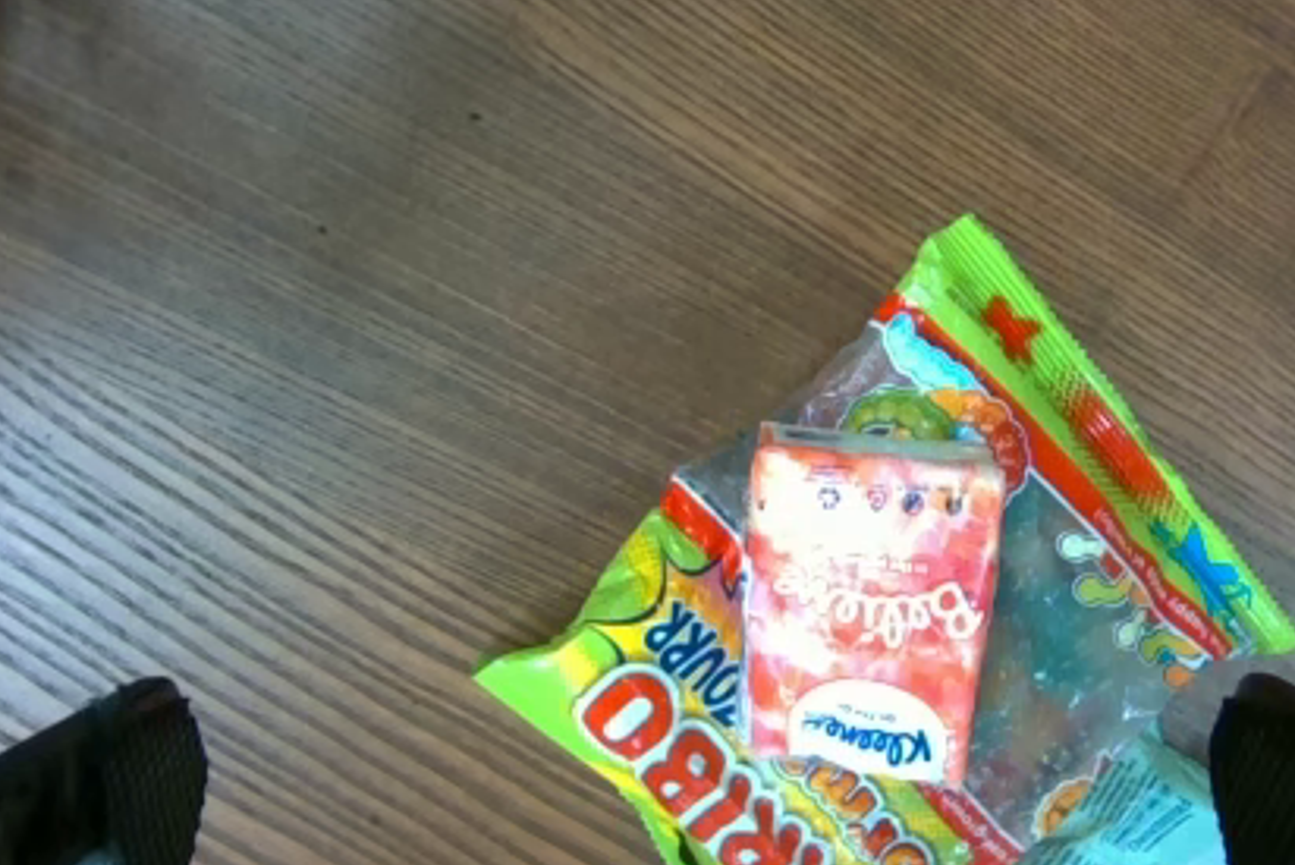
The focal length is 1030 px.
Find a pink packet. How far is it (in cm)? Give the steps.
Pixel: (875, 514)
Opposite edges: (848, 765), (882, 440)
Size in pixels = √((882 − 848)² + (765 − 440)²) = 327 px
True size ≈ 7.1 cm
Depth = focal length × true size ÷ size in pixels = 1030 × 7.1 ÷ 327 = 22.4 cm
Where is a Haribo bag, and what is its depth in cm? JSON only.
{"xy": [812, 847], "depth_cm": 24.9}
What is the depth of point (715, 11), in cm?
24.5
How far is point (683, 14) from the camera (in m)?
0.245
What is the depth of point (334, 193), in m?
0.245
